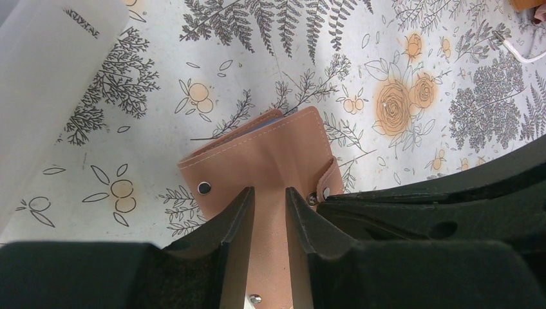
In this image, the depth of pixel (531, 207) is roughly 69 mm.
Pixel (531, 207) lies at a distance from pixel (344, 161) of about 130 mm.
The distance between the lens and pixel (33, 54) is 82 mm.
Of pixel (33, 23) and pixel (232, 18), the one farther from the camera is pixel (232, 18).
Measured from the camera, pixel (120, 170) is 131 mm away.
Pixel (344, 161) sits 198 mm from the camera.
